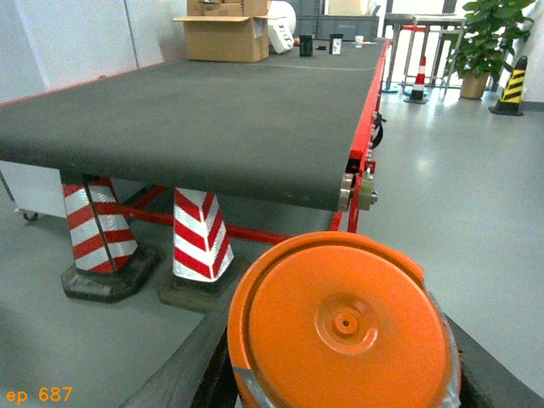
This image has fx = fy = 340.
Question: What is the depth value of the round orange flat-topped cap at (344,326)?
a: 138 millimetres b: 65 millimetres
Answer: b

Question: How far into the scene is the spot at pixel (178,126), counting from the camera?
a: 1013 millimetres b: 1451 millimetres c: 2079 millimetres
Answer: a

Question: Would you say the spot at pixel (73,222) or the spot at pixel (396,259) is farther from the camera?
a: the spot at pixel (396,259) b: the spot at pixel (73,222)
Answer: b

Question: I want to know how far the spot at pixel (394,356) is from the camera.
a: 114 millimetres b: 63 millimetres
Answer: b

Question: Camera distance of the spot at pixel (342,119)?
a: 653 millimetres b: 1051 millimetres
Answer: b

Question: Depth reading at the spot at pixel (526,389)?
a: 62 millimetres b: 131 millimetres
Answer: a

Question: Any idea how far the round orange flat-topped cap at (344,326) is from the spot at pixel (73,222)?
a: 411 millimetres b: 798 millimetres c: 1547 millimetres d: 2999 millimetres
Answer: c

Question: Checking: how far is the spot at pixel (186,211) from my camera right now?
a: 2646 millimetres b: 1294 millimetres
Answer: b

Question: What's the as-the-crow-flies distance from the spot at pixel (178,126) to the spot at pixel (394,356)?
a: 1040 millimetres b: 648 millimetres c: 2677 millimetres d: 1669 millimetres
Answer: a

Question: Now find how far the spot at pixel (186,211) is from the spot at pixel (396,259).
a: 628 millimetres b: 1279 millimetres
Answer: b

